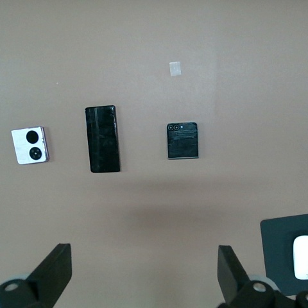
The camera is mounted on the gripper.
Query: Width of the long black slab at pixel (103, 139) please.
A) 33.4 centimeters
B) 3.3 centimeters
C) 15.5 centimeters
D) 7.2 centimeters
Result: D
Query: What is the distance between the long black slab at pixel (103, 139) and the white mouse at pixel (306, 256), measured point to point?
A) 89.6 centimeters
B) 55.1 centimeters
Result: B
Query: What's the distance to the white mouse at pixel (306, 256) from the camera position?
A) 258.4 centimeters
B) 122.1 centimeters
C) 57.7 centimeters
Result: C
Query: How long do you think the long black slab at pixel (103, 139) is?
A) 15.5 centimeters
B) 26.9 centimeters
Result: A
